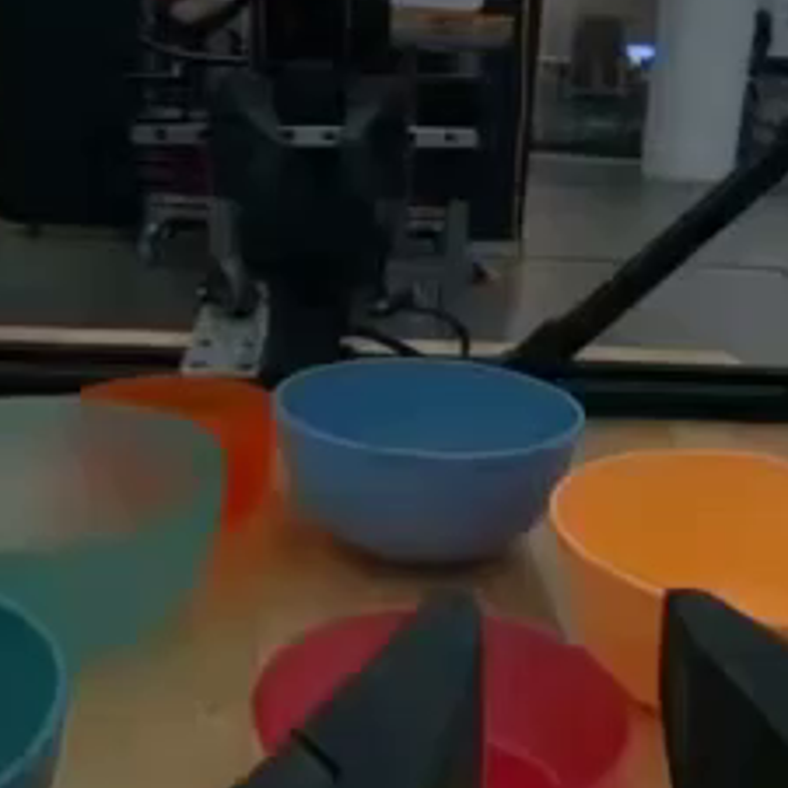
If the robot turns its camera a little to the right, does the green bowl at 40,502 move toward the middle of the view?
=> No.
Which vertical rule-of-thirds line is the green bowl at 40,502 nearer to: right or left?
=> Left.
